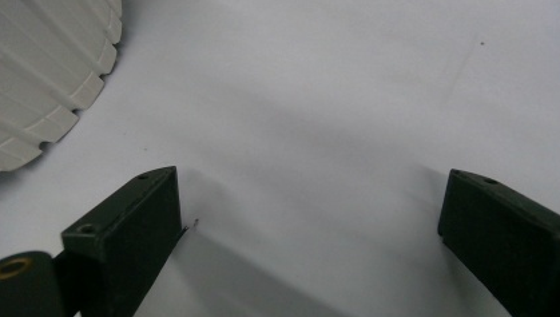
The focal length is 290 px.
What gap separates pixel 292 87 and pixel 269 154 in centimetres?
3.8

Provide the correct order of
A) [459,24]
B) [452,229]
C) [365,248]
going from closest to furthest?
1. [452,229]
2. [365,248]
3. [459,24]

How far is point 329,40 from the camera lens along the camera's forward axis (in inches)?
6.22

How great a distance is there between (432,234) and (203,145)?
106mm

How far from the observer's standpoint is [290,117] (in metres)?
0.141

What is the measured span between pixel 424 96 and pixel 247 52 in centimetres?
9.3

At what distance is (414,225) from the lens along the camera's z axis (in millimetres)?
117

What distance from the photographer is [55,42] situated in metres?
0.136

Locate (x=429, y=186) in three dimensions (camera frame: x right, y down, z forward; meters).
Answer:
(0.063, 0.012, 0.122)

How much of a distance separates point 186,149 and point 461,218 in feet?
0.375

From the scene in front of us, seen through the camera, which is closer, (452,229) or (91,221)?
(91,221)

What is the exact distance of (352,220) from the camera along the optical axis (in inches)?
4.70

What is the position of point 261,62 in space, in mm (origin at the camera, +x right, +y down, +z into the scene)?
(-10, -51, 155)

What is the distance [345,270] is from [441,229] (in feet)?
0.125

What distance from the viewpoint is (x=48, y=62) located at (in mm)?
136

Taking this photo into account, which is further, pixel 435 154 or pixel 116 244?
pixel 435 154

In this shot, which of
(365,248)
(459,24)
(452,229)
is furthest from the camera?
(459,24)

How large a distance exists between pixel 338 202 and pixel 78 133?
0.137 metres

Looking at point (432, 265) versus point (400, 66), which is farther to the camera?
point (400, 66)

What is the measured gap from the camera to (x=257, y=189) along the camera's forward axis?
12.8 centimetres

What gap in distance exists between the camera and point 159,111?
0.489 ft

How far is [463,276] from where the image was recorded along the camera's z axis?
9.5 centimetres

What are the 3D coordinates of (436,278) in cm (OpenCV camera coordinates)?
(5.8, 4.5, 10.8)
